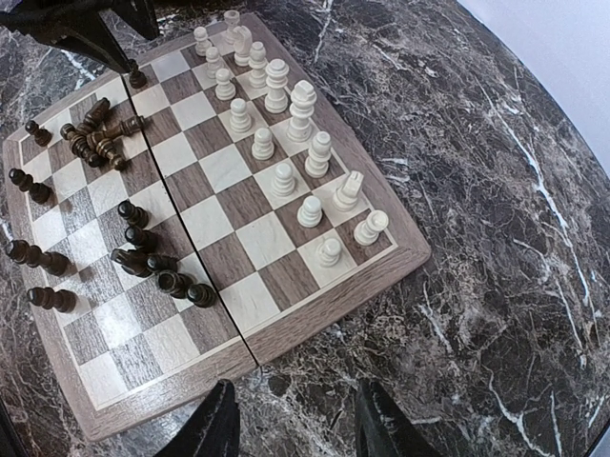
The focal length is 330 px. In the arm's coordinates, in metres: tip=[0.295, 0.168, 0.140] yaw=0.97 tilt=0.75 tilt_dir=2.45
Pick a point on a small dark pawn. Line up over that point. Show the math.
Small dark pawn: at (41, 133)
Where the gripper would land: (282, 358)
Offset right in the image: about -0.215 m
Offset up in the image: about 0.165 m
Image right, in the arm's axes = (cos(yaw), sin(yaw)) = (cos(0.97), sin(0.97)) = (0.565, 0.825)
Image up, in the arm's axes = (-sin(yaw), cos(yaw)) = (-0.825, 0.565)
Move = offset right * image right + offset up * image up = -0.215 * (0.565, 0.825) + 0.165 * (-0.825, 0.565) = (-0.258, -0.084) m
New position = tip + move = (0.295, 0.168) + (-0.258, -0.084) = (0.037, 0.084) m
Distance to move = sqrt((-0.258)^2 + (-0.084)^2) = 0.271 m
Lined up to begin with (within 0.02 m)? 0.271 >= 0.02, so no
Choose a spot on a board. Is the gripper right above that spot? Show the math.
Board: at (136, 352)
Where the gripper would land: (282, 358)
Offset right in the image: about -0.097 m
Offset up in the image: about 0.000 m
Image right, in the arm's axes = (cos(yaw), sin(yaw)) = (cos(0.97), sin(0.97)) = (0.565, 0.825)
Image up, in the arm's axes = (-sin(yaw), cos(yaw)) = (-0.825, 0.565)
Move = offset right * image right + offset up * image up = -0.097 * (0.565, 0.825) + 0.000 * (-0.825, 0.565) = (-0.055, -0.080) m
New position = tip + move = (0.295, 0.168) + (-0.055, -0.080) = (0.240, 0.088) m
Distance to move = sqrt((-0.055)^2 + (-0.080)^2) = 0.097 m
Lined up (within 0.02 m)? 0.097 >= 0.02, so no
